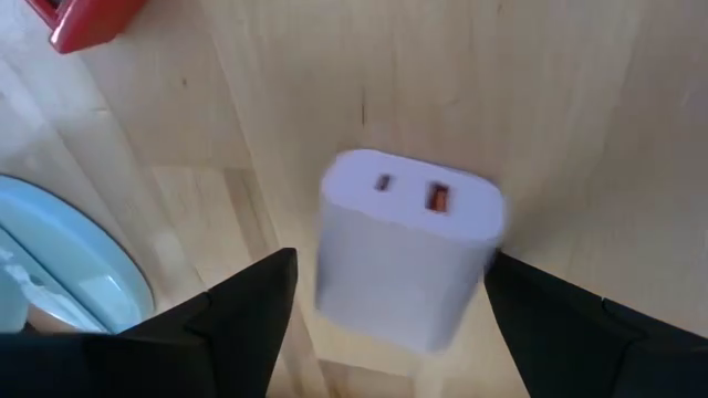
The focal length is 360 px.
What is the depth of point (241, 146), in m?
0.105
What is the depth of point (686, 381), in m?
0.048
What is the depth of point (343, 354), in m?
0.160
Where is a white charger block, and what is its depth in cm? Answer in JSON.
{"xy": [408, 260], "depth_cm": 8.4}
